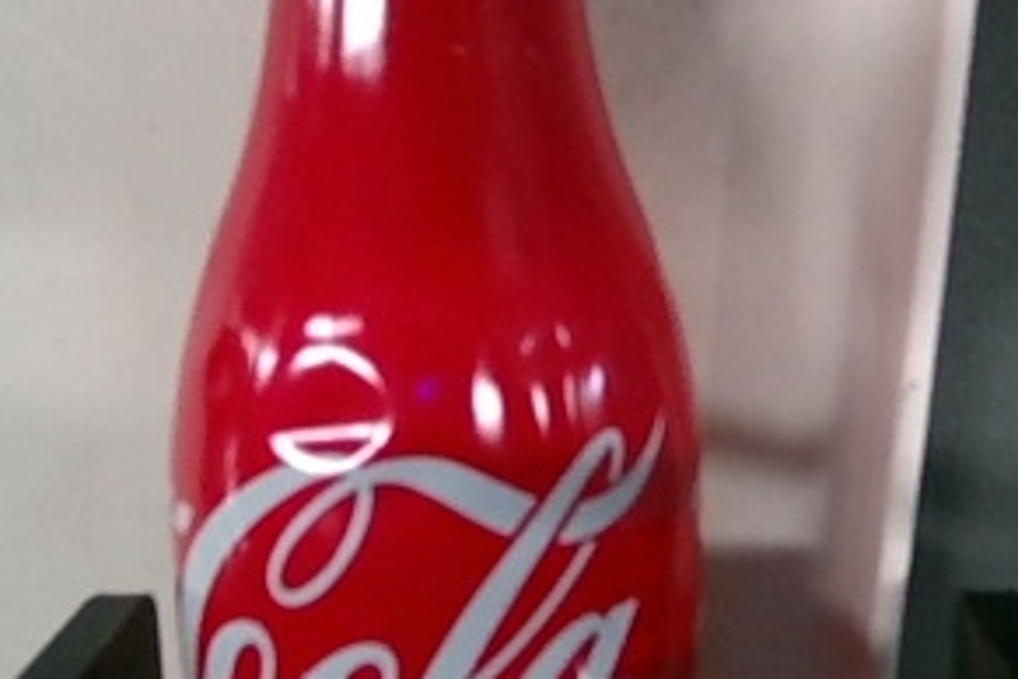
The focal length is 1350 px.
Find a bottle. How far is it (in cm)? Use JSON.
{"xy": [439, 425], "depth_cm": 11.5}
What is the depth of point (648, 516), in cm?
12.5
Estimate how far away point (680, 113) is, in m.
0.16
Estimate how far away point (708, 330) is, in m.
0.17
